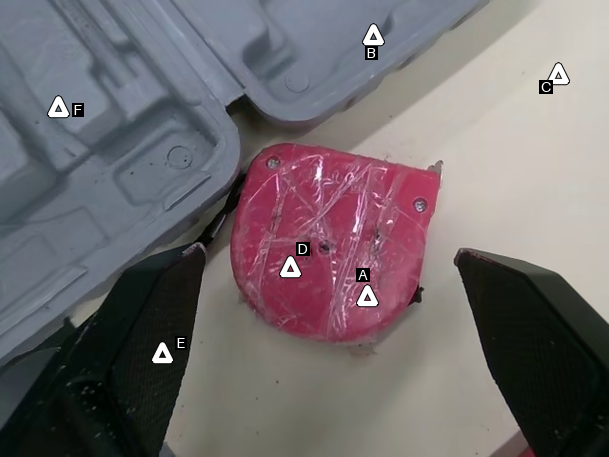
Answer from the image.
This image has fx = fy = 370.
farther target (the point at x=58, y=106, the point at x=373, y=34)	point at x=373, y=34
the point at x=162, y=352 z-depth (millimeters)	73
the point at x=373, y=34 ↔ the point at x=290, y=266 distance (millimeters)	88
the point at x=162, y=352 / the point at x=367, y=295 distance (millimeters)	58
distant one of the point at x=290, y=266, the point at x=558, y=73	point at x=558, y=73
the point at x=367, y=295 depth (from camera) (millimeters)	107
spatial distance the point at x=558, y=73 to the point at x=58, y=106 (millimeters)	174
